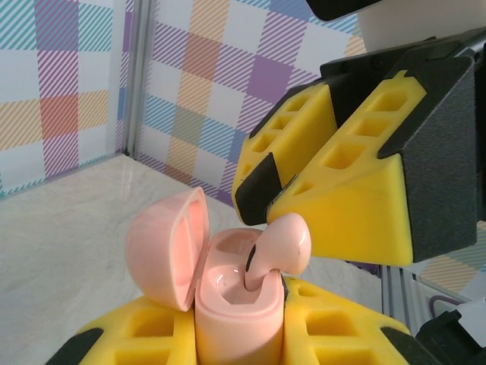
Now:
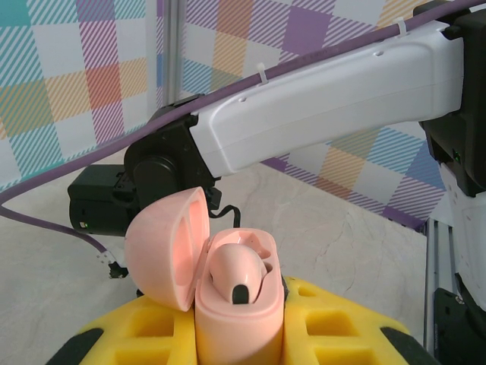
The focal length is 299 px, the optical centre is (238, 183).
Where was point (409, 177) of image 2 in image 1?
hidden
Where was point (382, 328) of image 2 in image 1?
on the gripper
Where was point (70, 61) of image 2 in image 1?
[23, 89]
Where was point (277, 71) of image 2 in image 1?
moved
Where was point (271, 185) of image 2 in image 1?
[232, 226]
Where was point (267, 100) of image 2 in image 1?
moved
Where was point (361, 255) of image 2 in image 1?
hidden
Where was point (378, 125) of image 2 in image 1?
moved
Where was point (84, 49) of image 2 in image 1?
[41, 78]
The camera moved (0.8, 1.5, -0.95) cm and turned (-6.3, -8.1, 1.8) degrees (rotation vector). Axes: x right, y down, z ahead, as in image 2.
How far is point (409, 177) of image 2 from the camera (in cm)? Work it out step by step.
Match in image 1: hidden, so can't triangulate
Depth ≈ 65.6 cm
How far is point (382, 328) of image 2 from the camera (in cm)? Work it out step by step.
Match in image 1: it moves with the camera, so can't triangulate
Depth ≈ 5.9 cm
